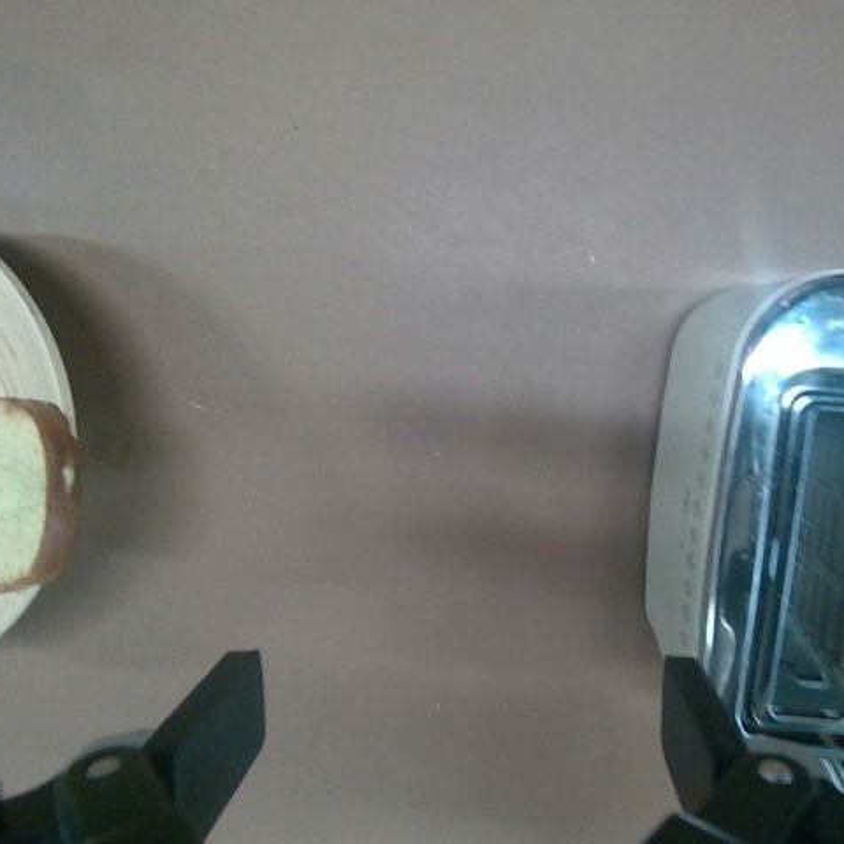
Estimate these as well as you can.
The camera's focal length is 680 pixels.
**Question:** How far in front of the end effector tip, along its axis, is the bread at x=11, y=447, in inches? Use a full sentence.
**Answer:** Along where the gripper points, the separation between its tips and the bread at x=11, y=447 is 10.9 in.

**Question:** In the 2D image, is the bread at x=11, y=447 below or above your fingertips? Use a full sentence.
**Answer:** The bread at x=11, y=447 appears above the fingertips in the 2D image.

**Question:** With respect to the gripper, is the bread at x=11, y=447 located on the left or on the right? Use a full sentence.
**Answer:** Aligning the TCP with the bread at x=11, y=447 requires a shift to the left.

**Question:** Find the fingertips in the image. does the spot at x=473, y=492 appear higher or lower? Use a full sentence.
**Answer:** The spot at x=473, y=492 is higher in the image.

